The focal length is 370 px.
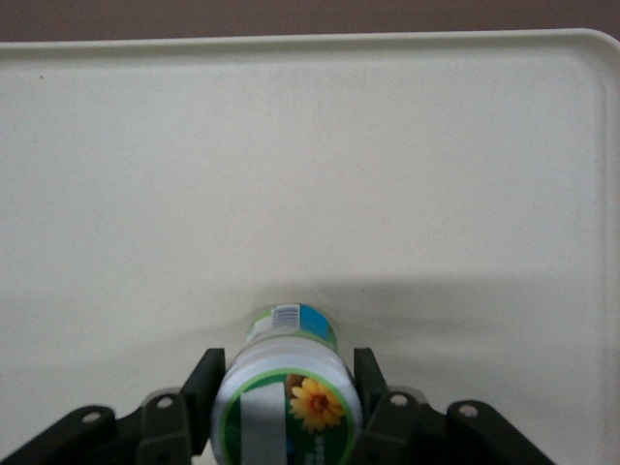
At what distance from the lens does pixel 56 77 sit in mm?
208

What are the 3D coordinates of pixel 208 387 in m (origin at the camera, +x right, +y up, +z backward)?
(-0.035, -0.052, -0.124)

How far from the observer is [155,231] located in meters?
0.21

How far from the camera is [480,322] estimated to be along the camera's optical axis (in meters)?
0.22

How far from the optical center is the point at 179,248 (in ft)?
0.69

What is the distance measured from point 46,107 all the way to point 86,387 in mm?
161

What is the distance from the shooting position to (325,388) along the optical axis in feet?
0.42

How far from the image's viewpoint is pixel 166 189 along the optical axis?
21.1cm

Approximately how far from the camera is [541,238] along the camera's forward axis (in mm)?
215

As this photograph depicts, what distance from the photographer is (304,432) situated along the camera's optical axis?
128 millimetres

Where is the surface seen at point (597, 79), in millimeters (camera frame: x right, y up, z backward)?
(162, 88, -212)

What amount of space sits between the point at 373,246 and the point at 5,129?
0.716ft

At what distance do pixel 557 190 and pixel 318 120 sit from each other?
0.473 feet

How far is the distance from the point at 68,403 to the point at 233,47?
0.22m

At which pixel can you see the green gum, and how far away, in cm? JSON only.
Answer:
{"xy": [289, 393], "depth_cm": 12.8}

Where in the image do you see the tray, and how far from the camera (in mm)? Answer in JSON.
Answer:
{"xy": [408, 145], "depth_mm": 213}
